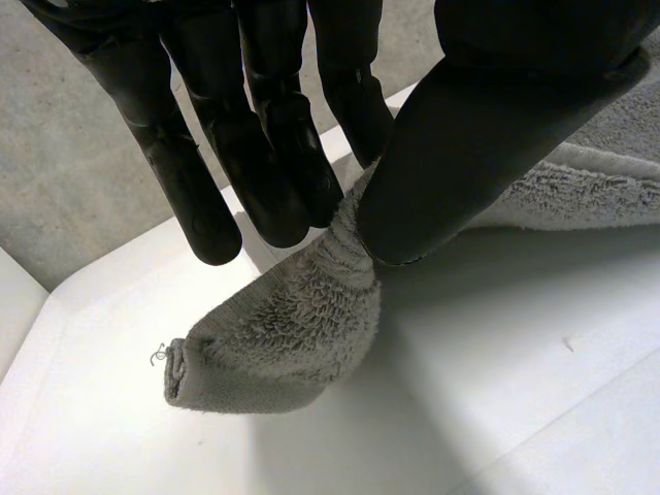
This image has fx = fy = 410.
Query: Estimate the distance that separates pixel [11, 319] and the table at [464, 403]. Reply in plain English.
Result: They're about 533 mm apart.
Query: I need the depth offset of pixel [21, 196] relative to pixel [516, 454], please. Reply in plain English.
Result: The gap is 383 mm.
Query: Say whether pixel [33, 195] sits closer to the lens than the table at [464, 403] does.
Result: no
